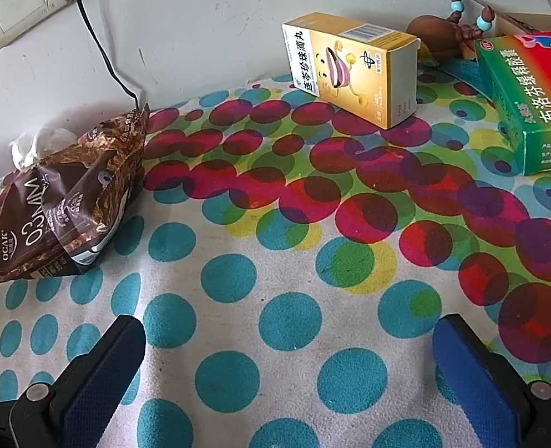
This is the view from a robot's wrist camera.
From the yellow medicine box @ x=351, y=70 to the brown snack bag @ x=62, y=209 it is 0.168 meters.
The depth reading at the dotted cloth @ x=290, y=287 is 0.137 meters.
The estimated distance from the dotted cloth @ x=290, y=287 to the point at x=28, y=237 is 0.141 meters.
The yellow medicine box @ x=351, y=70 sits 0.175 meters from the camera.
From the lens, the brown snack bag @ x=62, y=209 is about 0.141 meters away.
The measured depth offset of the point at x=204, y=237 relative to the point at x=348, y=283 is 0.031 meters.
